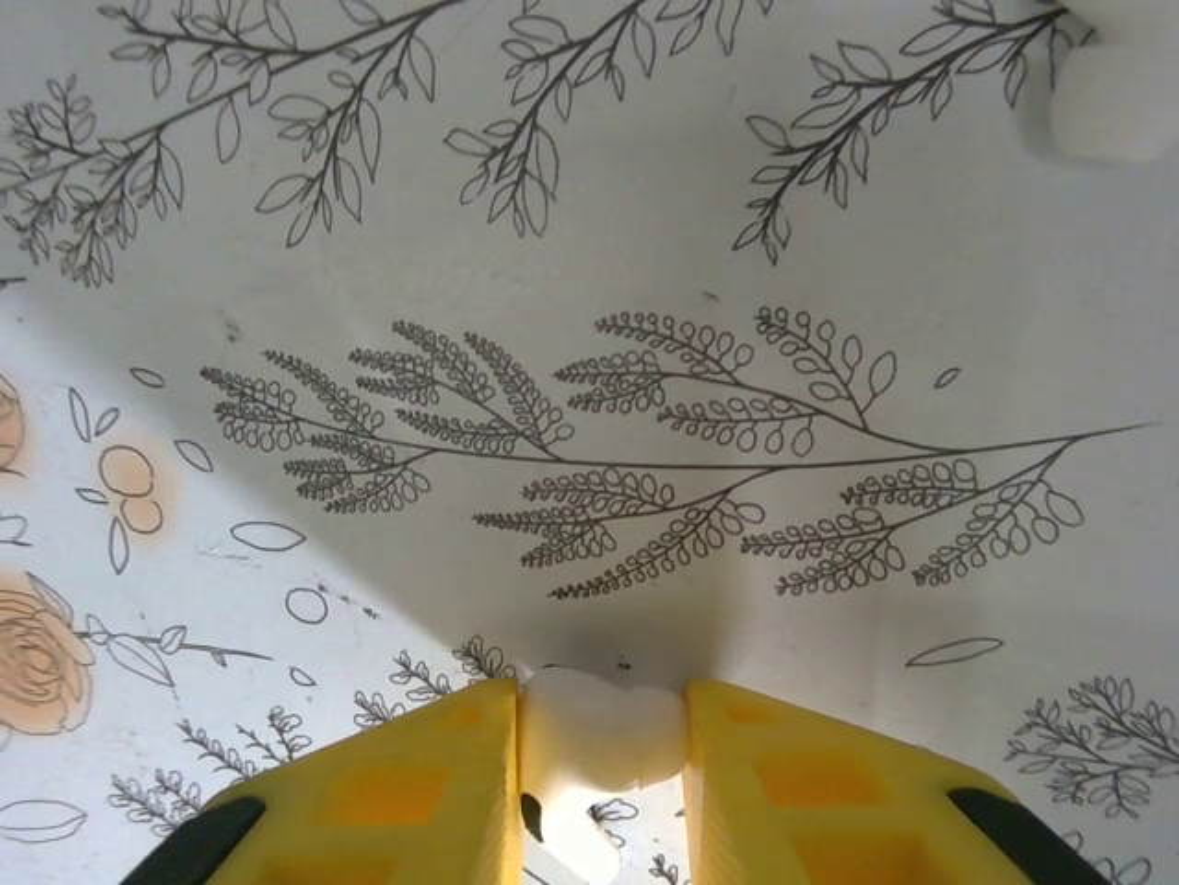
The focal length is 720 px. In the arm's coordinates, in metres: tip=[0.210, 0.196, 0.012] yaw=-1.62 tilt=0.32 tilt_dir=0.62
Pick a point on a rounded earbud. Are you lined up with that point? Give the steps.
Rounded earbud: pixel (594, 723)
Where the gripper would land: (604, 716)
Offset right in the image ≈ 0.000 m
Offset up in the image ≈ 0.002 m
Image right, in the arm's axes = (cos(yaw), sin(yaw)) = (cos(-1.62), sin(-1.62)) = (-0.049, -0.999)
Image up, in the arm's axes = (-sin(yaw), cos(yaw)) = (0.999, -0.049)
Move = offset right × image right + offset up × image up = 0.000 × (-0.049, -0.999) + 0.002 × (0.999, -0.049) = (0.002, 0.000) m
Goal = tip + move = (0.210, 0.196) + (0.002, 0.000) = (0.212, 0.196) m
Length of the move = √(0.002² + 0.000²) = 0.002 m
Lined up (within 0.02 m)? 0.002 < 0.02, so yes
